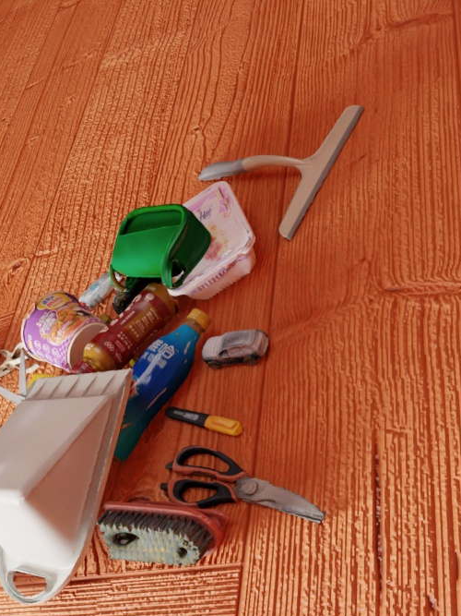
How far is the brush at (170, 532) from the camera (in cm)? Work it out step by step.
Edges: (97, 525), (223, 537)
True span across the view ~ 13.9 cm
Span in pixels = sqrt((223 - 97)**2 + (537 - 525)**2) = 127 px
Focal length ~ 850 px
Depth = focal length * true span / span in pixels = 850 * 13.9 / 127 = 93.0 cm
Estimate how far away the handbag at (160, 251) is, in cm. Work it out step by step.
Edges: (113, 248), (209, 247)
True span across the view ~ 13.0 cm
Span in pixels = sqrt((209 - 113)**2 + (248 - 247)**2) = 96 px
Depth = focal length * true span / span in pixels = 850 * 13.0 / 96 = 115.1 cm
